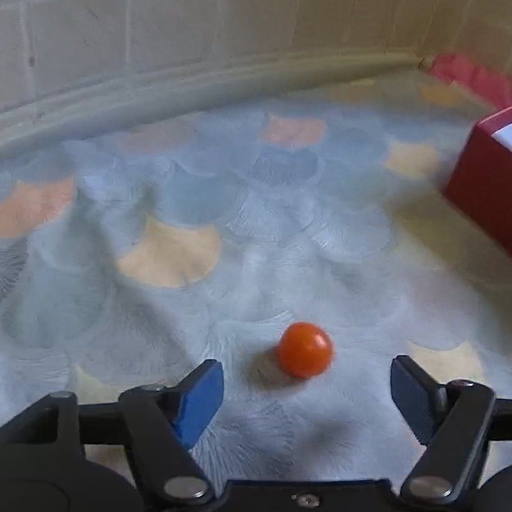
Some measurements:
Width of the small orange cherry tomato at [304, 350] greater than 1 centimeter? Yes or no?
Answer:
yes
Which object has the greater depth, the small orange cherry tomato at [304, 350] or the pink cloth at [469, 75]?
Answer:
the pink cloth
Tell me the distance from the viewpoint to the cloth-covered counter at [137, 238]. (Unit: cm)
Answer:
20.5 centimeters
